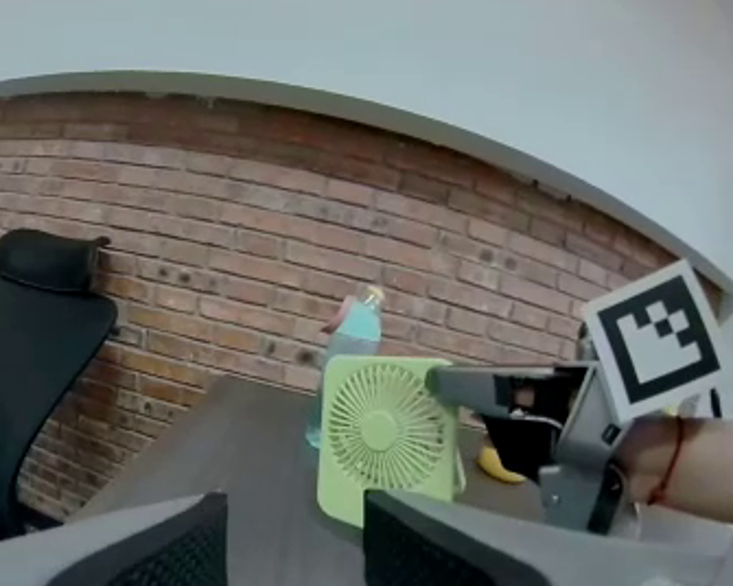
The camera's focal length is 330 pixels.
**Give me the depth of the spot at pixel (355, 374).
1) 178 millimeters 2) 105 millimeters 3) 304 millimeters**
3) 304 millimeters

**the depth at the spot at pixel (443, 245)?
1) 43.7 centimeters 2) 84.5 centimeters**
2) 84.5 centimeters

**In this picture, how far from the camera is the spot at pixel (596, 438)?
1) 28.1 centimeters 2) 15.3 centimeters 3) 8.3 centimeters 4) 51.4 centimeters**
2) 15.3 centimeters

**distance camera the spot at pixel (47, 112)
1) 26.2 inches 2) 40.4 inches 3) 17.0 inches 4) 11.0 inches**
1) 26.2 inches

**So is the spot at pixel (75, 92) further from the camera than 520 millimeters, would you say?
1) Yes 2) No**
1) Yes

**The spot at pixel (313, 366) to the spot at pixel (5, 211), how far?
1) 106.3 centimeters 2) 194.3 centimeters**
1) 106.3 centimeters

